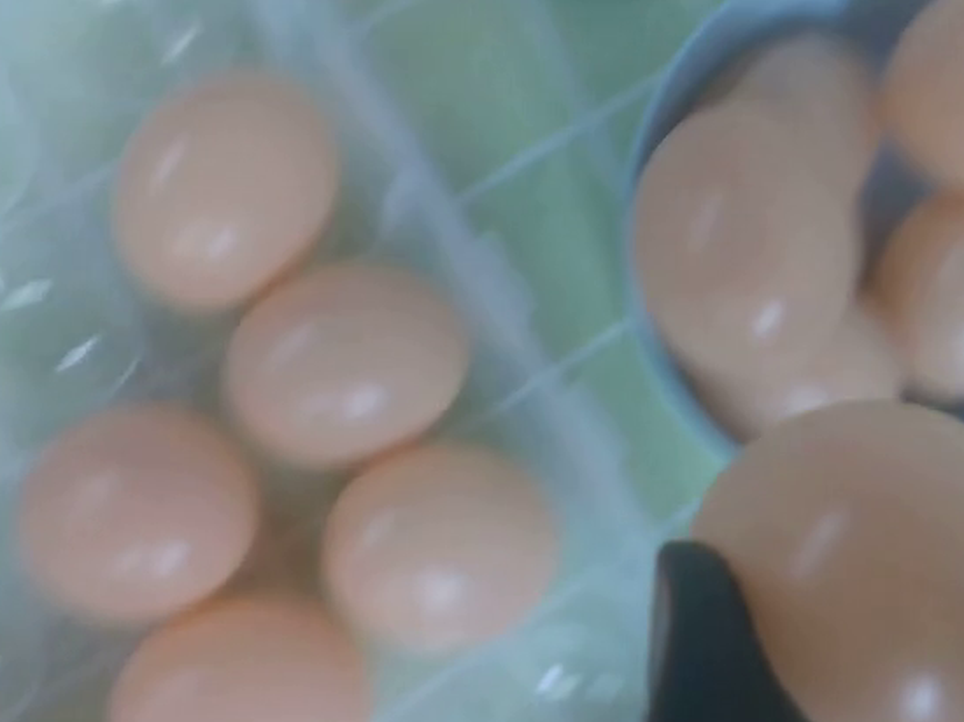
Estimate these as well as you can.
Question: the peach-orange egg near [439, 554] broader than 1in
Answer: Yes

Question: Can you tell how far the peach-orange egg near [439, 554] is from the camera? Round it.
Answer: Approx. 9in

